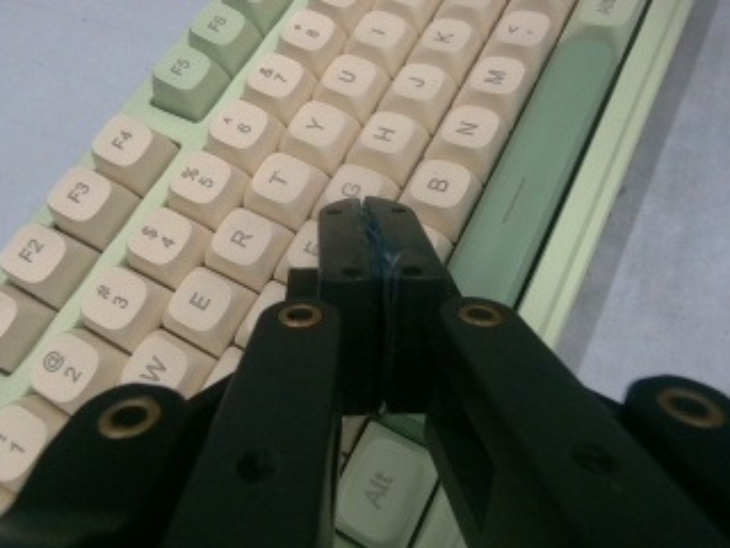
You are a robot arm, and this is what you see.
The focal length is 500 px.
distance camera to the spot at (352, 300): 3 in
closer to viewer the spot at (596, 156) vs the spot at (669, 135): the spot at (596, 156)
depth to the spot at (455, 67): 6 in
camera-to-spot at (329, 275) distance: 3 in
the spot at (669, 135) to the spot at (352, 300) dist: 5 in
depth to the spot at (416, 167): 5 in
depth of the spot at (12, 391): 5 in
